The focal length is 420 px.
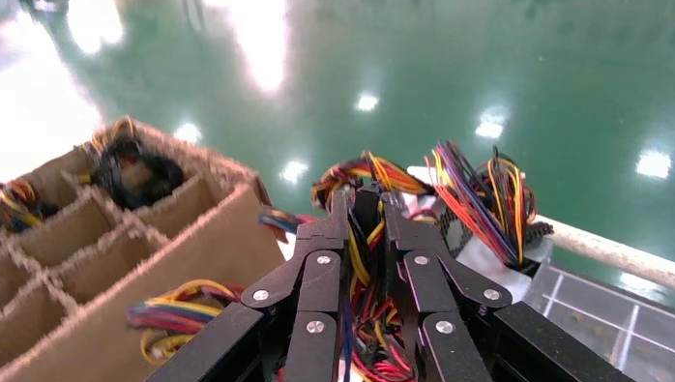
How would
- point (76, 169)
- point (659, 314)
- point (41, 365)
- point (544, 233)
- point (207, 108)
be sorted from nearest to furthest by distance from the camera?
point (41, 365) → point (544, 233) → point (659, 314) → point (76, 169) → point (207, 108)

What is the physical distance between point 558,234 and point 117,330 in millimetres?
456

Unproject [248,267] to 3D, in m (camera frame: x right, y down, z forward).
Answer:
(-0.093, 0.079, 0.435)

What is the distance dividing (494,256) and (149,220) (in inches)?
13.57

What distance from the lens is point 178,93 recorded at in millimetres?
2903

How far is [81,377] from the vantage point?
32.7 cm

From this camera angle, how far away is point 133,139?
0.50m

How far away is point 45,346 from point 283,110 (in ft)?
7.86

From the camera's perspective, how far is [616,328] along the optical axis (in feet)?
1.47

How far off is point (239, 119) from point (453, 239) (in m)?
2.34

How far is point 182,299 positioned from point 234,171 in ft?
0.61

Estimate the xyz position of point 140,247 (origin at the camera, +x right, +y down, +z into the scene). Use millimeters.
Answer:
(-202, 58, 429)

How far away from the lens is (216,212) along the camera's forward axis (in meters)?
0.40

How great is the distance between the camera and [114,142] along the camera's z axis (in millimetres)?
489

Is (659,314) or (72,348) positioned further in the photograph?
(659,314)

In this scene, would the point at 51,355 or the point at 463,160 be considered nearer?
the point at 51,355

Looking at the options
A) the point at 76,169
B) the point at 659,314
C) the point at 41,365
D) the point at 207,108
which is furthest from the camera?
the point at 207,108

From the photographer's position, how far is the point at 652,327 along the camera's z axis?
0.43m

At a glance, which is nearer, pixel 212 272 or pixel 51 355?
pixel 51 355

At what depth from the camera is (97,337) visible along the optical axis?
32.9cm

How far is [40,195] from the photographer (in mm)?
491

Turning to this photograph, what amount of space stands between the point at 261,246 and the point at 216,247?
0.184 ft

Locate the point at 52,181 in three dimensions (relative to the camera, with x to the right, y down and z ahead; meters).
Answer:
(-0.344, -0.012, 0.505)
